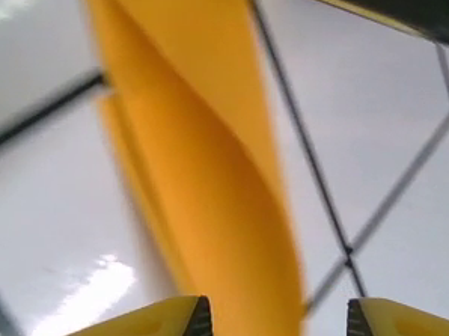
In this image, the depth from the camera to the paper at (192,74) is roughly 146 millimeters.
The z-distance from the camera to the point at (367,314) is 84 millimeters.
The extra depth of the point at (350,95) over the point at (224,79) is 53 millimeters.
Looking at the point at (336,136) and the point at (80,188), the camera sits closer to the point at (80,188).
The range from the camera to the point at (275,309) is 166 millimeters.
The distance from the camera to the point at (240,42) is 157 millimeters.
